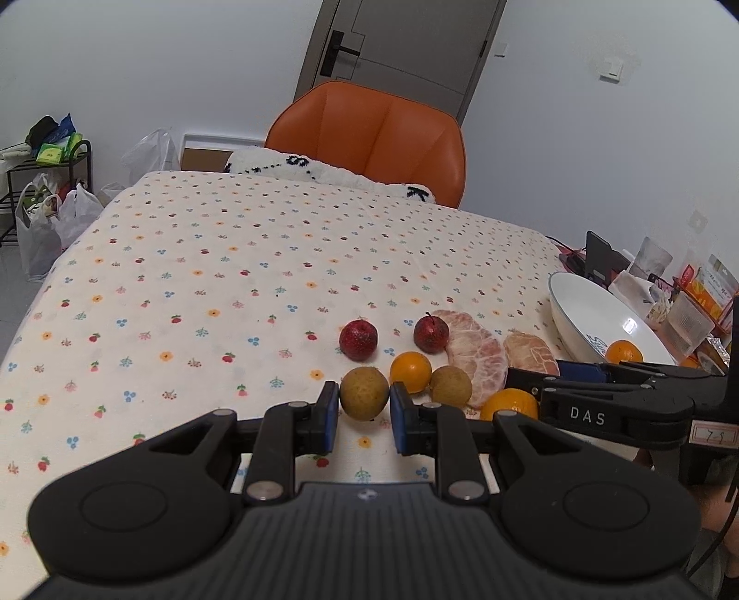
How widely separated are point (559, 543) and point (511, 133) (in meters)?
1.61

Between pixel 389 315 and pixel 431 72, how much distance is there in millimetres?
1668

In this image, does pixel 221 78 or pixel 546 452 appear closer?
pixel 546 452

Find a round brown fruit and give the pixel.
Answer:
[364,393]

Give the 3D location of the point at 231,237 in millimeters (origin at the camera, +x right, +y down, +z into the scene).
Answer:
(-121, -64, 286)

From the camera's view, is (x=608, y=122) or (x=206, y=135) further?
(x=206, y=135)

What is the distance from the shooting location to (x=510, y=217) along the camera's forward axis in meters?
1.33

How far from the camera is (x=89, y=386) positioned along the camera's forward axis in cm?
13.4

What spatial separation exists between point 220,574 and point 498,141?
1.68m

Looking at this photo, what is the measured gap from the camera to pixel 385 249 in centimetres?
35.1

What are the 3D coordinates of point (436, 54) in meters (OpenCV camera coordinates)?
(0.345, -1.262, 1.337)

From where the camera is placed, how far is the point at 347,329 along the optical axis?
209mm

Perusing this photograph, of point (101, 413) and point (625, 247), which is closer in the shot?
point (101, 413)

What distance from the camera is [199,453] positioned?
6.9 centimetres

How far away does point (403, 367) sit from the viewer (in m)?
0.20

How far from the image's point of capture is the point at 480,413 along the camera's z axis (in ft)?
0.62

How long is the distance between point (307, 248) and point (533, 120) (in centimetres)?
135.4

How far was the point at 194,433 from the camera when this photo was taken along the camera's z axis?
84 millimetres
